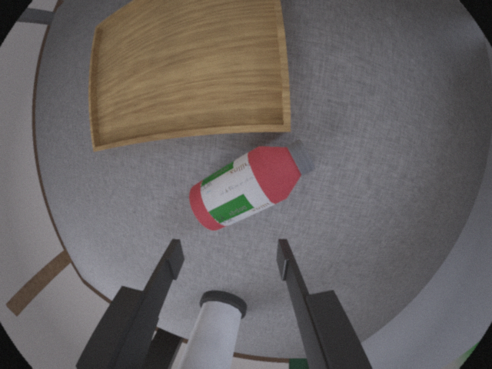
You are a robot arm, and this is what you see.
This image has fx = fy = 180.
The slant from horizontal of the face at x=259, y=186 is 4 degrees.
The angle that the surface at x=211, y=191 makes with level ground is 36 degrees.
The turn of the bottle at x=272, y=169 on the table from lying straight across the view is 32 degrees.
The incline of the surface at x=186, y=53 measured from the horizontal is 0 degrees.
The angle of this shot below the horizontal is 68 degrees.
